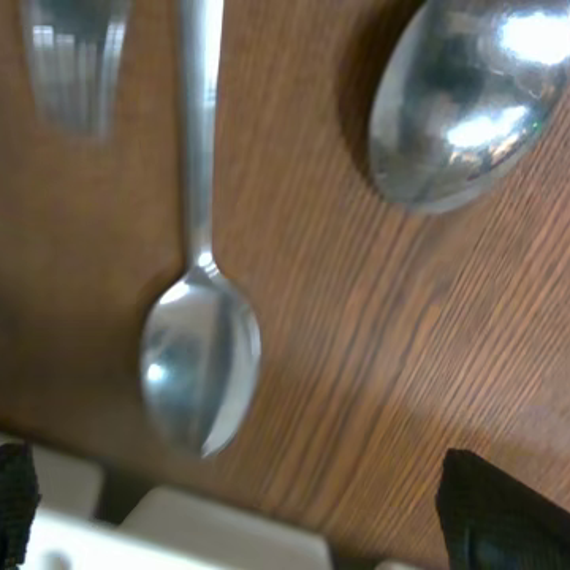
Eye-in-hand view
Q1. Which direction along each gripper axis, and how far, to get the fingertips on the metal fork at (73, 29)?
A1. Left 46 millimeters / up 77 millimeters / forward 92 millimeters

